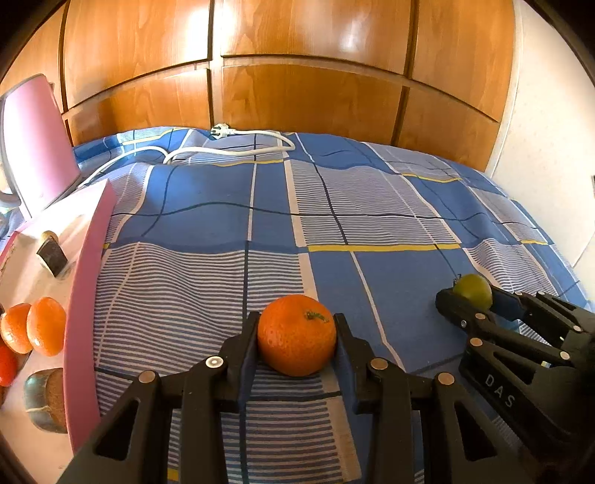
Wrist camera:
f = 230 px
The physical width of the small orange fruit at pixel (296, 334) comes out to 35 millimeters.
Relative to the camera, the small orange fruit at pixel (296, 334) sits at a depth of 91 millimeters.
